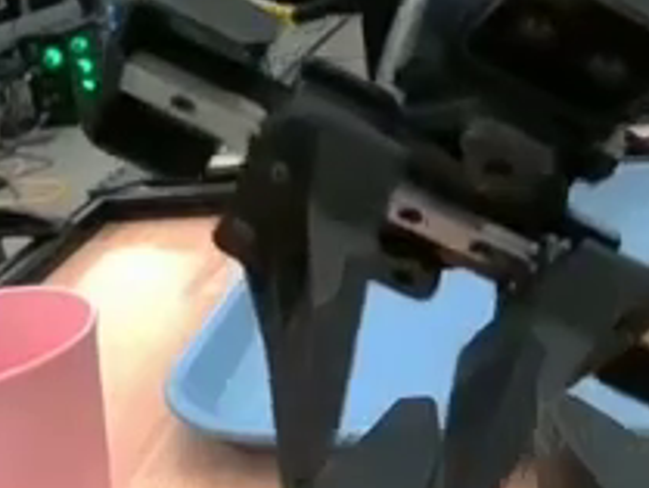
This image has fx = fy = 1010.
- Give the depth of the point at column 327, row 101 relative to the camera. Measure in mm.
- around 232 mm
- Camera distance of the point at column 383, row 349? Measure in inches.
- around 21.3 in
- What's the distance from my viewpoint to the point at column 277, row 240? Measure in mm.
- around 221 mm
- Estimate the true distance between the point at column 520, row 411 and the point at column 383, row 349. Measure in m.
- around 0.324 m
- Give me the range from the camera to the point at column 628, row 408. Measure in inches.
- around 16.7 in
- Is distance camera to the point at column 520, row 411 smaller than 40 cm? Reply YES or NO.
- YES
